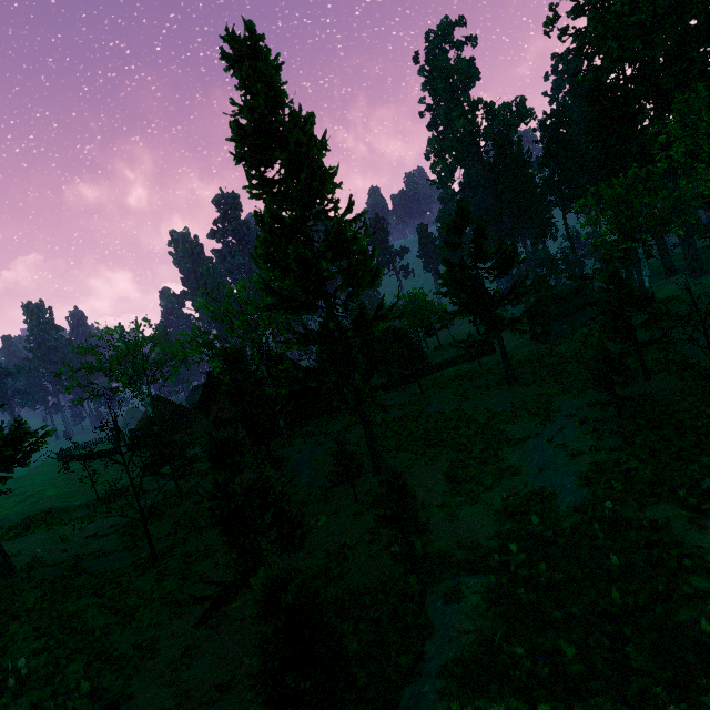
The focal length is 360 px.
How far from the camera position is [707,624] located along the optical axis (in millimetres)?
5934

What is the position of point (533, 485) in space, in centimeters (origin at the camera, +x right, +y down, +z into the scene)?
(748, 547, 1491)

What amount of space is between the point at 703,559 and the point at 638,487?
371cm

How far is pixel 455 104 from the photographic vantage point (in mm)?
65188

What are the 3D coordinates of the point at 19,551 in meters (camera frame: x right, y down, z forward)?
(-18.30, 10.74, 19.36)

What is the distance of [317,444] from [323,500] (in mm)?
7508

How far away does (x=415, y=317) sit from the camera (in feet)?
153

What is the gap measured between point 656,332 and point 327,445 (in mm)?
23032

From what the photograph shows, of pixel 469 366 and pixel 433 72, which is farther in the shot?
pixel 433 72

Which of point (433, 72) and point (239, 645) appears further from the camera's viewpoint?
point (433, 72)

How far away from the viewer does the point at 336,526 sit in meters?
16.4

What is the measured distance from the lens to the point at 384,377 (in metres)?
45.8

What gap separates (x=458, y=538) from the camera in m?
13.1

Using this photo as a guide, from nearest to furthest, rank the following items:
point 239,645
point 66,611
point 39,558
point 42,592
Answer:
1. point 239,645
2. point 66,611
3. point 42,592
4. point 39,558

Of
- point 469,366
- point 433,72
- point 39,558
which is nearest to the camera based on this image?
point 39,558

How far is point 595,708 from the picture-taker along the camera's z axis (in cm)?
522

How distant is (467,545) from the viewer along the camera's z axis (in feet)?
41.1

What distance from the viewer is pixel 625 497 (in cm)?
1114

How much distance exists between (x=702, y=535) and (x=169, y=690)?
45.8 feet

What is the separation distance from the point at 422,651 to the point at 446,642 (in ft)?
2.07

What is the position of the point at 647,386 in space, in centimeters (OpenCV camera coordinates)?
(1455, 157, 1767)

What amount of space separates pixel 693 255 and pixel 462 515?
39.6m

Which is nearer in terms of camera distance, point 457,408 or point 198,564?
point 198,564
